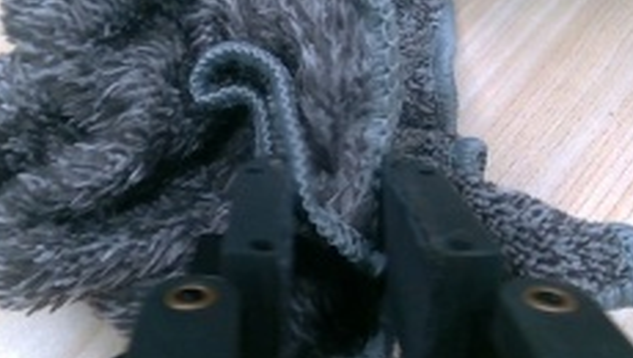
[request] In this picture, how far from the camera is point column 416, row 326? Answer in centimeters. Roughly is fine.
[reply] 8 centimeters
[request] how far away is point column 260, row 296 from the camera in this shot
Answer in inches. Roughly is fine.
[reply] 3 inches
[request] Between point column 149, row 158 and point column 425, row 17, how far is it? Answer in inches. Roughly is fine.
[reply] 4 inches
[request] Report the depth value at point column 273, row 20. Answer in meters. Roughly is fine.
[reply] 0.12 meters
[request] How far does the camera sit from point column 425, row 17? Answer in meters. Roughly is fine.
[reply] 0.16 meters
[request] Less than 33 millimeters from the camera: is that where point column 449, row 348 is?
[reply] Nope
